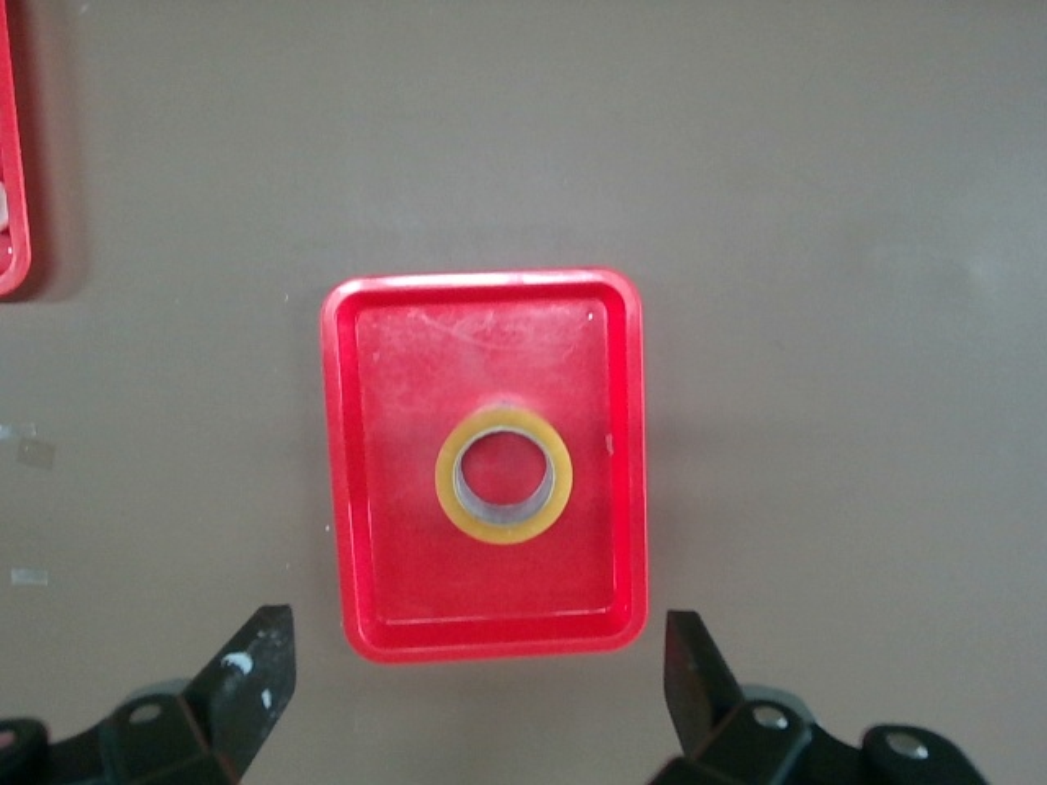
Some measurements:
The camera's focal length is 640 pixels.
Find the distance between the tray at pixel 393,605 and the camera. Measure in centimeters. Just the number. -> 57.3
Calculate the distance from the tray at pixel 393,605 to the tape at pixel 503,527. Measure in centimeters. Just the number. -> 14.2
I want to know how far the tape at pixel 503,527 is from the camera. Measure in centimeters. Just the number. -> 52.0
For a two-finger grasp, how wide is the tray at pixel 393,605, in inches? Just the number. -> 10.5
